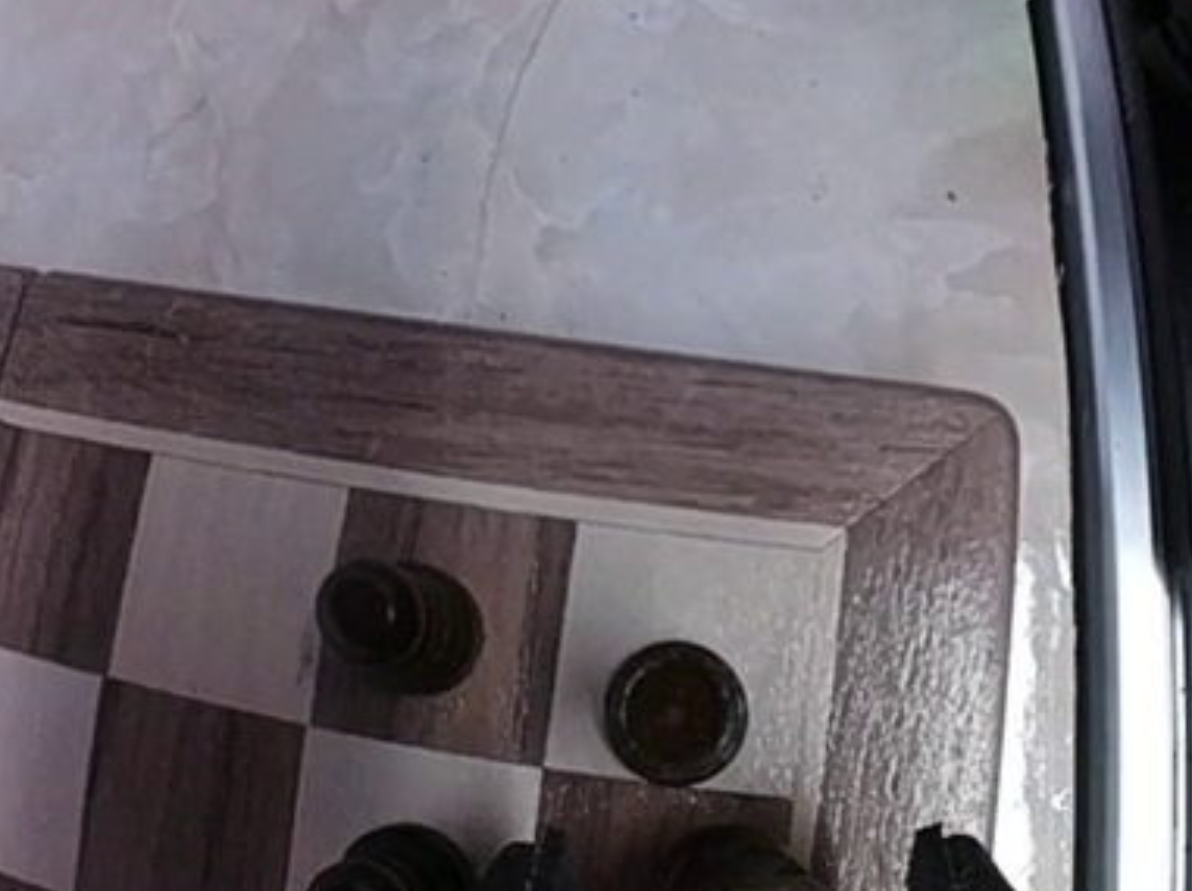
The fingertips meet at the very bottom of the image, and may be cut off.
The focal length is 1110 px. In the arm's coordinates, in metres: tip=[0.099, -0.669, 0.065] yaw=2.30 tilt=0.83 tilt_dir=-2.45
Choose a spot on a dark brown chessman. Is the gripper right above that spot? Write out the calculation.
Dark brown chessman: pixel (398, 620)
Going straight down, the gripper lands at: (731, 858)
Offset right in the image ≈ -0.033 m
Offset up in the image ≈ 0.026 m
Image right, in the arm's axes = (cos(yaw), sin(yaw)) = (cos(2.30), sin(2.30)) = (-0.666, 0.746)
Image up, in the arm's axes = (-sin(yaw), cos(yaw)) = (-0.746, -0.666)
Move = offset right · image right + offset up · image up = -0.033 · (-0.666, 0.746) + 0.026 · (-0.746, -0.666) = (0.003, -0.042) m
Goal = tip + move = (0.099, -0.669) + (0.003, -0.042) = (0.102, -0.711) m
Distance to move = √(0.003² + (-0.042)²) = 0.042 m
Lined up (within 0.02 m)? 0.042 ≥ 0.02, so no
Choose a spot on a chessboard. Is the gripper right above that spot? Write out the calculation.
Chessboard: pixel (51, 751)
Going straight down, the gripper lands at: (731, 858)
Offset right in the image ≈ -0.090 m
Offset up in the image ≈ 0.008 m
Image right, in the arm's axes = (cos(yaw), sin(yaw)) = (cos(2.30), sin(2.30)) = (-0.666, 0.746)
Image up, in the arm's axes = (-sin(yaw), cos(yaw)) = (-0.746, -0.666)
Move = offset right · image right + offset up · image up = -0.090 · (-0.666, 0.746) + 0.008 · (-0.746, -0.666) = (0.054, -0.072) m
Goal = tip + move = (0.099, -0.669) + (0.054, -0.072) = (0.153, -0.741) m
Distance to move = √(0.054² + (-0.072)²) = 0.090 m
Lined up (within 0.02 m)? 0.090 ≥ 0.02, so no
